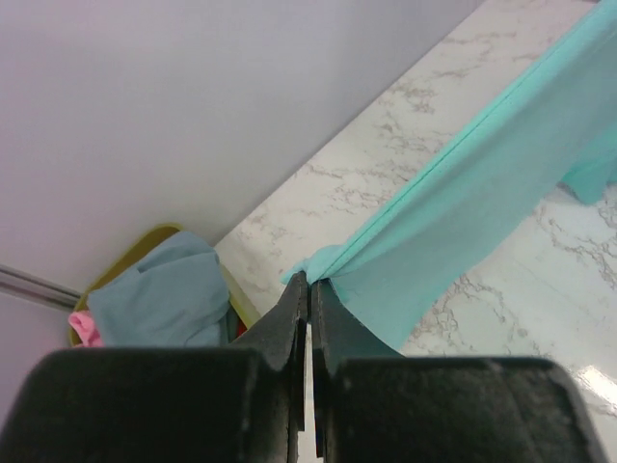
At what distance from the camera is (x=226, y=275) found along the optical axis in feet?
2.097

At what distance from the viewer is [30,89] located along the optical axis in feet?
1.598

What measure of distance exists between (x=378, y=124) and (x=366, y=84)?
3.55 inches

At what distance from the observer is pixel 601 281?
0.523 m

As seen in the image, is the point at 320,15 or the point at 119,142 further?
the point at 320,15

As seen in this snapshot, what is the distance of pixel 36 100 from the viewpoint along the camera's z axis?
499 millimetres

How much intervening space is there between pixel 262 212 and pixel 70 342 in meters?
0.427

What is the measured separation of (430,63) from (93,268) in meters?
0.816

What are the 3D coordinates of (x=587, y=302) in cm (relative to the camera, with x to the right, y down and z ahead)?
(37.9, 9.6, 51.8)

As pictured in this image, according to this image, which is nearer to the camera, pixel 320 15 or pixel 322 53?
pixel 320 15

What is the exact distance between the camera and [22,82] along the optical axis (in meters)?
0.479

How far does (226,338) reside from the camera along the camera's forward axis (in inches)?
21.71

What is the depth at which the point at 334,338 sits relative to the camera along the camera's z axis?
0.271ft

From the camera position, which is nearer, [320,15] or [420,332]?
[420,332]

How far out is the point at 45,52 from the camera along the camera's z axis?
47.4cm

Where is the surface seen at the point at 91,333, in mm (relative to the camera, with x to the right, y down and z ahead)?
(-373, 168, 627)

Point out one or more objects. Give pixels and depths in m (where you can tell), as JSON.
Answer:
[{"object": "pink t-shirt", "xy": [85, 328], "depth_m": 0.632}, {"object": "grey-blue t-shirt", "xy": [159, 299], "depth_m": 0.516}, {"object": "cloth", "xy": [482, 193]}]

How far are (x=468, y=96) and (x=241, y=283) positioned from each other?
589mm
